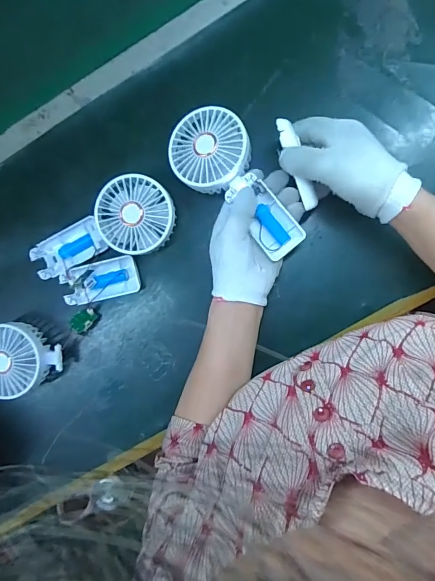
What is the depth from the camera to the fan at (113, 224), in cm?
45.4
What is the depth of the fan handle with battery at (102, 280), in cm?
46.9
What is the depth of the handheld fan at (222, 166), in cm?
42.4
